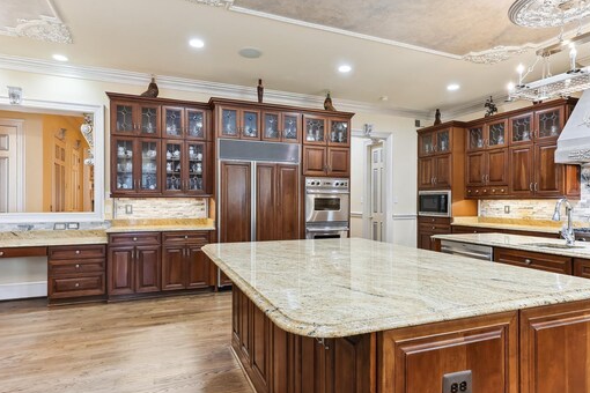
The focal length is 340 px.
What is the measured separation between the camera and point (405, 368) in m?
1.11

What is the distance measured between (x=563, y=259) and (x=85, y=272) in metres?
4.78

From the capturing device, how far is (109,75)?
14.7ft

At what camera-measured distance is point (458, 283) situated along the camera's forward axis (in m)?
1.47

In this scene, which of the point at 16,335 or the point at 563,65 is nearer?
the point at 16,335

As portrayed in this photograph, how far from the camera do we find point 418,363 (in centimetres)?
112

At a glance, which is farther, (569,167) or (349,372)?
(569,167)

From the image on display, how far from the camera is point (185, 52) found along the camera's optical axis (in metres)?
3.89

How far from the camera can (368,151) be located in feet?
24.0

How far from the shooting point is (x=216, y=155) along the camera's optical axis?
15.0ft

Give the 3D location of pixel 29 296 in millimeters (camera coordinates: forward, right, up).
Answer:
(4300, -3402, -1278)

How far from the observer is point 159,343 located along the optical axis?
9.84ft

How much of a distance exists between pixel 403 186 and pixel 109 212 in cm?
503

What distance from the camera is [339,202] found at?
5236mm

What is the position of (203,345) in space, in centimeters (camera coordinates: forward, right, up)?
(298, -81, -130)

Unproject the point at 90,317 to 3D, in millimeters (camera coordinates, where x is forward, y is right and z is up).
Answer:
(3652, -2210, -1304)

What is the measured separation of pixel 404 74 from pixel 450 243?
240 centimetres

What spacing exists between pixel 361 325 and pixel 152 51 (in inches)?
157

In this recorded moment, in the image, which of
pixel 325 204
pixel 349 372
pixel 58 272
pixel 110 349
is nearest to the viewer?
pixel 349 372

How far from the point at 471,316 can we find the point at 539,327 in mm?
400

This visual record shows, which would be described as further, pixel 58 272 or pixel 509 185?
pixel 509 185

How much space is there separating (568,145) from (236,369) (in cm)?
455

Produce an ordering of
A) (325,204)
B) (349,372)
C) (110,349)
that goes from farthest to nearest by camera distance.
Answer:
(325,204) > (110,349) > (349,372)
